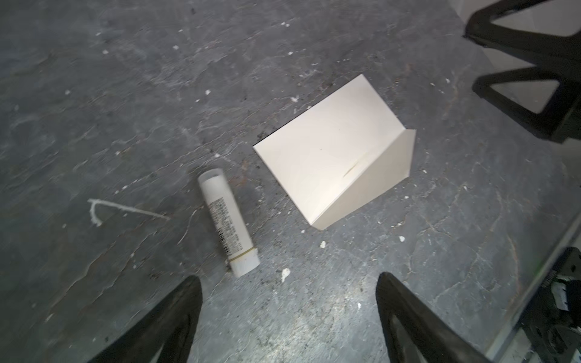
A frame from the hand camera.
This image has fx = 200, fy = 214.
**Which direction, right or left, do you sweep the envelope to get it closer to the gripper, as the camera sees it?**
left

**To get closer to the envelope, which way should the gripper slide sideways in the camera's view, left or right?**
right

